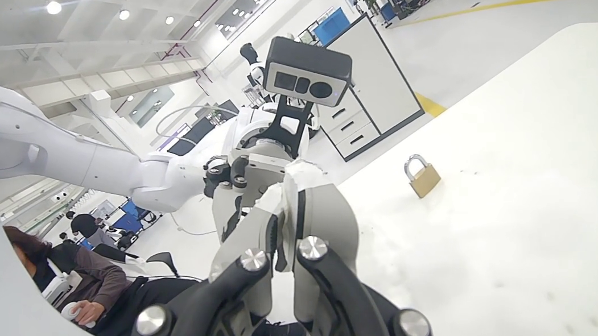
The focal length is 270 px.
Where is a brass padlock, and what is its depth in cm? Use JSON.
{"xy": [425, 180], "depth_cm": 40.9}
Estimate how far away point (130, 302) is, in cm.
113.1
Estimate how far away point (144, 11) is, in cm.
538.2
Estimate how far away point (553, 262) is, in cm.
22.6
